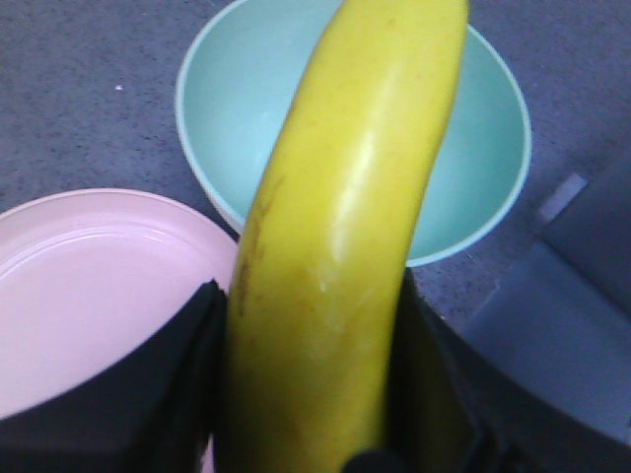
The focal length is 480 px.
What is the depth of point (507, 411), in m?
0.073
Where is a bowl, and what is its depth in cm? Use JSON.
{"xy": [246, 59], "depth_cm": 31.4}
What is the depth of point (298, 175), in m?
0.103
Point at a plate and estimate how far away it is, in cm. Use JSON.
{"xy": [100, 263], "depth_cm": 29.7}
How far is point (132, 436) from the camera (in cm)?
6.2
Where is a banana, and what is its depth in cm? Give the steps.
Location: (327, 236)
Edges: (248, 216), (408, 250)
Size in pixels = √((408 - 248)² + (250 - 216)²) = 164 px
Real size ≈ 3.7 cm
Distance = focal length · real size / size in pixels = 480 · 3.7 / 164 = 10.8 cm
